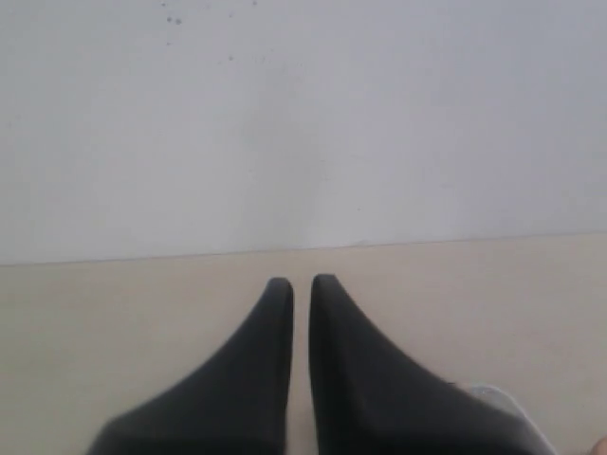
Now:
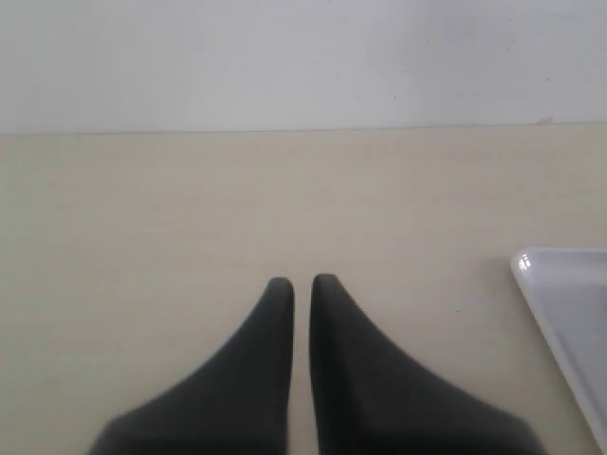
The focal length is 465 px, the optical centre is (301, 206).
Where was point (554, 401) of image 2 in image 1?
out of view
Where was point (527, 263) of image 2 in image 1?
hidden
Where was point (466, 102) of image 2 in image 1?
[291, 231]
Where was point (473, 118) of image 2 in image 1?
[299, 244]
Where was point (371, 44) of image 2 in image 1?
[199, 180]
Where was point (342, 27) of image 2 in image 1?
[169, 166]
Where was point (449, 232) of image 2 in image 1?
hidden
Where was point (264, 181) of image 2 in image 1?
[77, 335]
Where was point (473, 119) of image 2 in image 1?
[299, 246]
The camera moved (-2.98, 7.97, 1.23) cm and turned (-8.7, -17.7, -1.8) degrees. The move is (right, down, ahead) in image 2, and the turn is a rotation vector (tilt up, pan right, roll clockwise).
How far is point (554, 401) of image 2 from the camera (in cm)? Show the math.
In image 1: out of view, so can't triangulate
Depth: about 29.8 cm
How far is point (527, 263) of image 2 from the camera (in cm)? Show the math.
In image 1: hidden, so can't triangulate
Depth: about 39.7 cm
